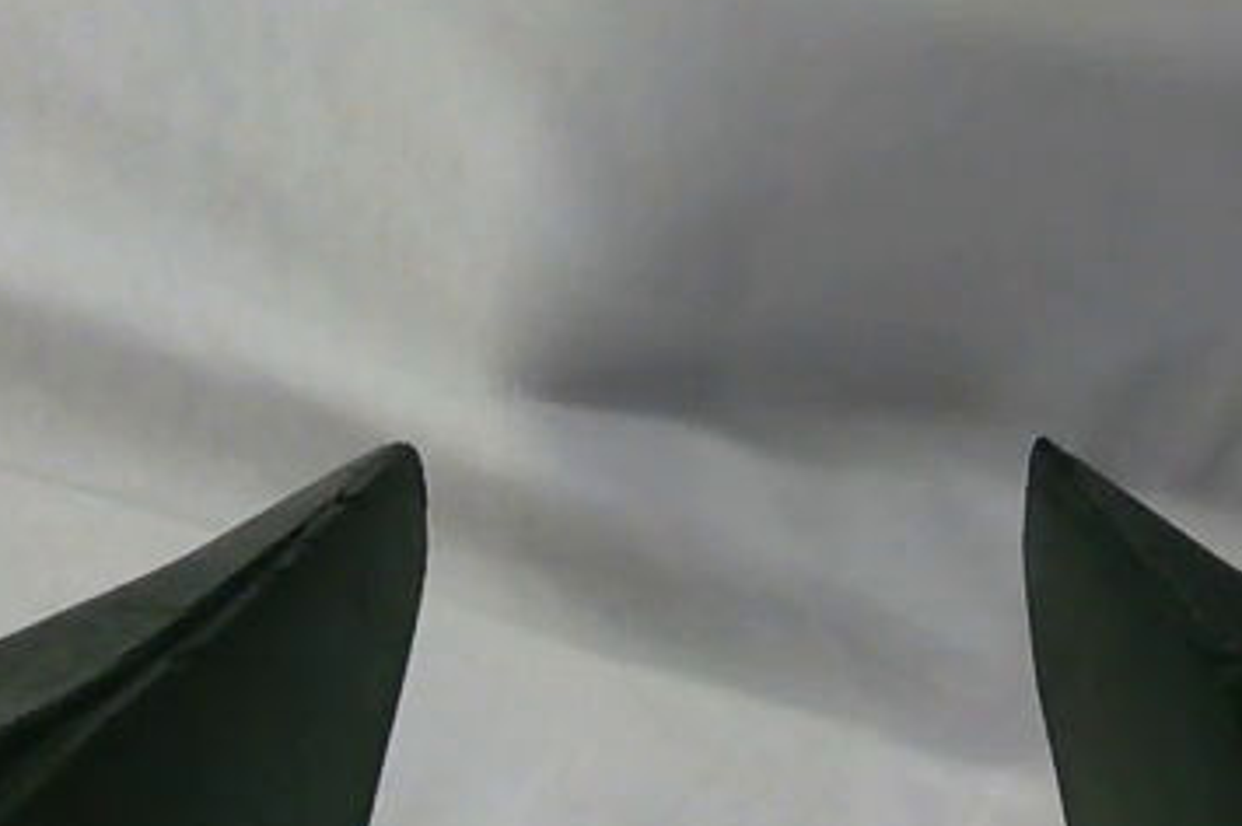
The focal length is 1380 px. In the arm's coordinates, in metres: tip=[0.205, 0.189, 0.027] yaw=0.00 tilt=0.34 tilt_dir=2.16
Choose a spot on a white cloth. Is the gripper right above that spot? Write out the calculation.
White cloth: at (711, 12)
Where the gripper would land: (747, 398)
Gap right in the image ≈ -0.003 m
Gap up in the image ≈ 0.048 m
Image right, in the arm's axes = (cos(yaw), sin(yaw)) = (cos(0.00), sin(0.00)) = (1.000, 0.000)
Image up, in the arm's axes = (-sin(yaw), cos(yaw)) = (0.000, 1.000)
Move = gap right · image right + gap up · image up = -0.003 · (1.000, 0.000) + 0.048 · (0.000, 1.000) = (-0.003, 0.048) m
New position = tip + move = (0.205, 0.189) + (-0.003, 0.048) = (0.202, 0.237) m
Distance to move = √((-0.003)² + 0.048²) = 0.048 m
Lined up (within 0.02 m)? 0.048 ≥ 0.02, so no
